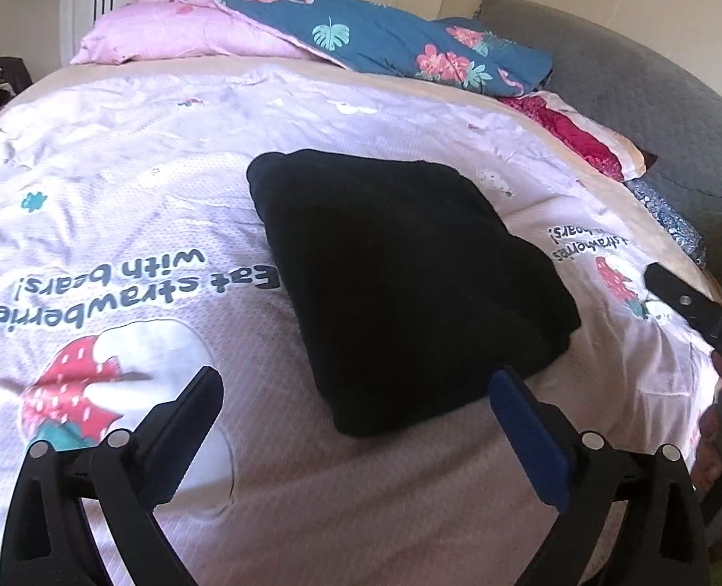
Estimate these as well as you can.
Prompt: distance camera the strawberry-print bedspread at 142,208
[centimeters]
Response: Depth: 25.4 centimeters.

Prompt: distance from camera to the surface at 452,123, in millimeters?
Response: Its depth is about 563 millimeters.

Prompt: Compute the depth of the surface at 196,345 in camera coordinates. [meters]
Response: About 0.194 meters from the camera.

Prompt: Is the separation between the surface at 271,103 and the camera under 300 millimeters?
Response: no

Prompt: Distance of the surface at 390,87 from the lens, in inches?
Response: It's about 28.9 inches away.

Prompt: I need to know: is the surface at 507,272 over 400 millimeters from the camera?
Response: no

